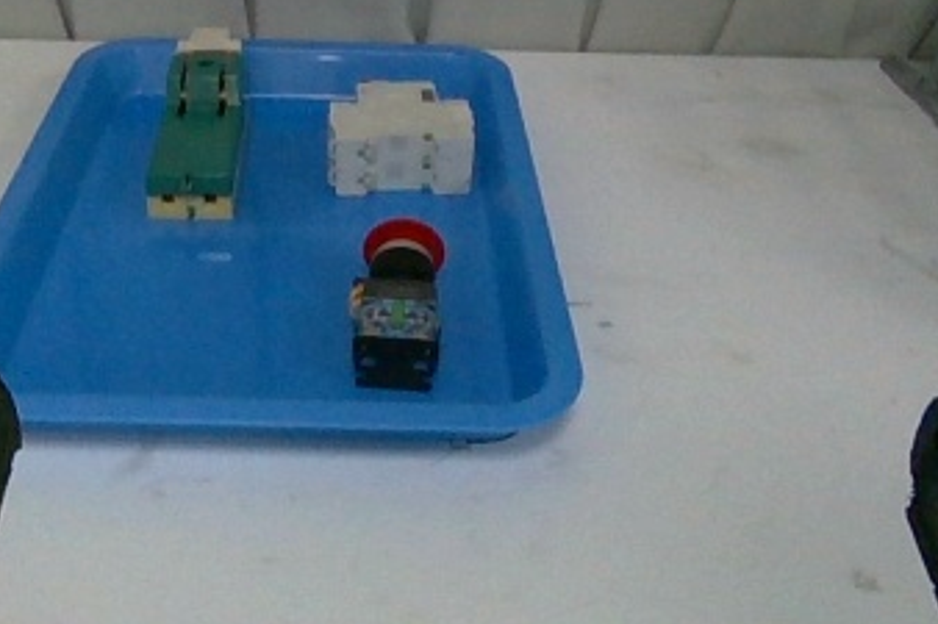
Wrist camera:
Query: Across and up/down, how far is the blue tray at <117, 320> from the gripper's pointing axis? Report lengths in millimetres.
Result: left by 112, then down by 250
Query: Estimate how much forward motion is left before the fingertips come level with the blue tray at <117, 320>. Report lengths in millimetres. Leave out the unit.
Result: 325
